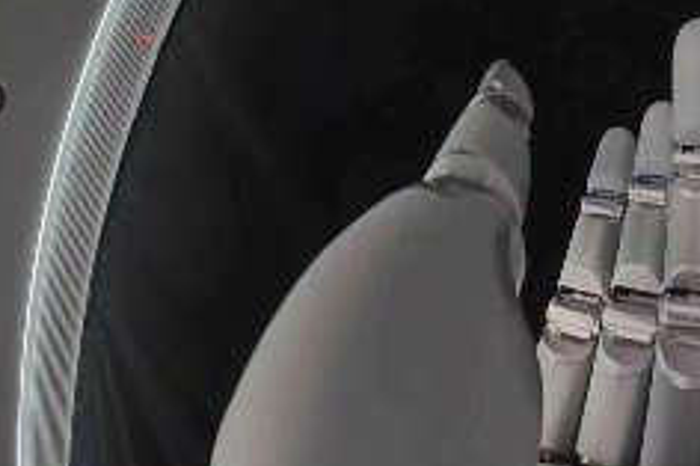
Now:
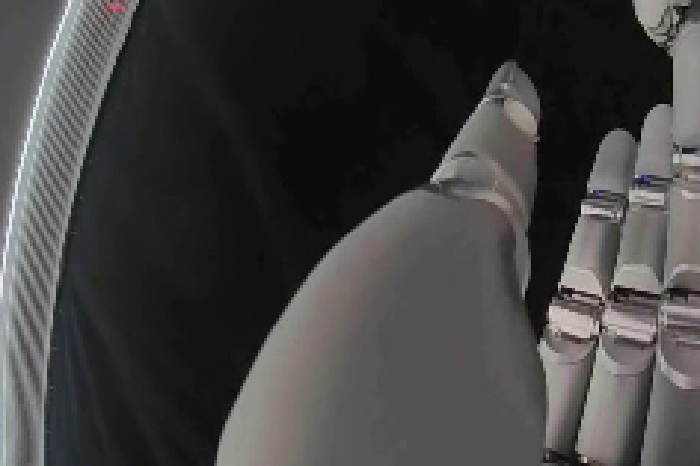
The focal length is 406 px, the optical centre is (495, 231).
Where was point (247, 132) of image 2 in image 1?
[274, 166]
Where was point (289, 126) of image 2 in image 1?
[317, 161]
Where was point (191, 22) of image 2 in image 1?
[217, 53]
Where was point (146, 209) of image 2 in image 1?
[172, 238]
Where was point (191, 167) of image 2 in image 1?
[217, 199]
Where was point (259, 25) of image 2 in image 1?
[286, 59]
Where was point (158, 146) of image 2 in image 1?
[184, 177]
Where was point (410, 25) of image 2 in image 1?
[439, 62]
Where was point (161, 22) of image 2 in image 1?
[187, 52]
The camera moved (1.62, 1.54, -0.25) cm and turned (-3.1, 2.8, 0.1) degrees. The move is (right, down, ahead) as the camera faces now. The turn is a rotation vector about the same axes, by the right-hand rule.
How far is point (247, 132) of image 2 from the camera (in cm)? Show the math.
Same point in image 1: (274, 166)
Lens distortion: too large to triangulate
Depth by eye ≈ 70.1 cm
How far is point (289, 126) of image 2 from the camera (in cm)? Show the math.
Same point in image 1: (317, 161)
Lens distortion: too large to triangulate
Depth by eye ≈ 68.5 cm
